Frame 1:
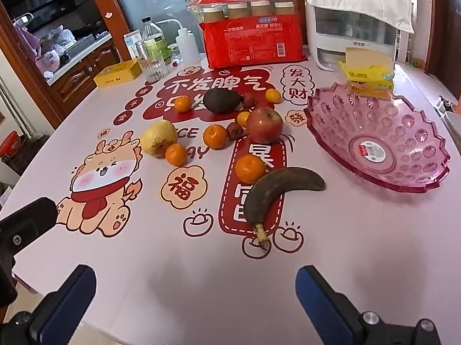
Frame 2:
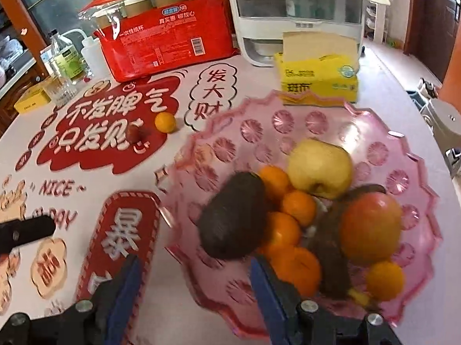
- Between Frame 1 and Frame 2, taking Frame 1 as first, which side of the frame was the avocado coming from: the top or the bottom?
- the top
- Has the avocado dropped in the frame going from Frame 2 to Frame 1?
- no
